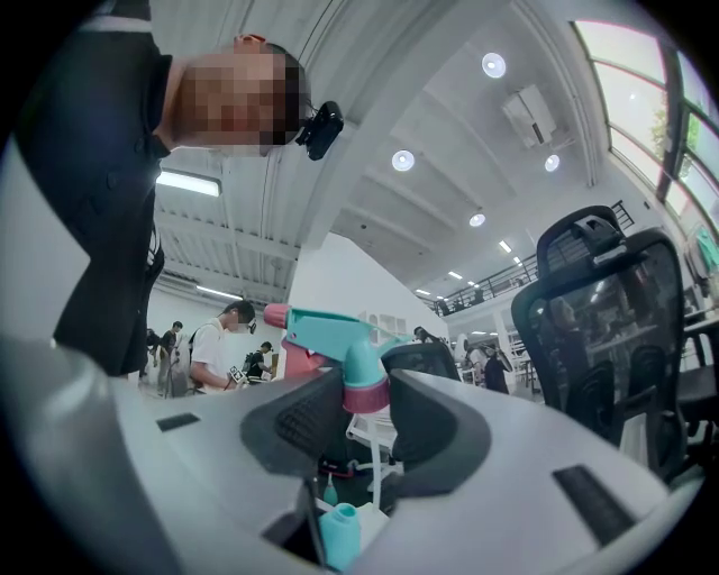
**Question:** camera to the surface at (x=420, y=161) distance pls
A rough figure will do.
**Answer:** 327 cm

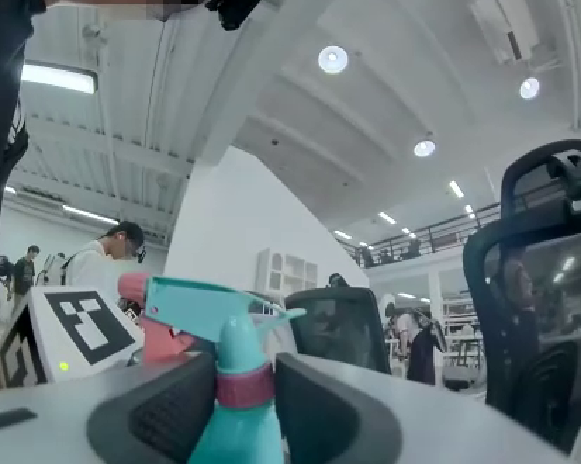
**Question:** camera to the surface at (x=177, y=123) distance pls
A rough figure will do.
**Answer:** 188 cm

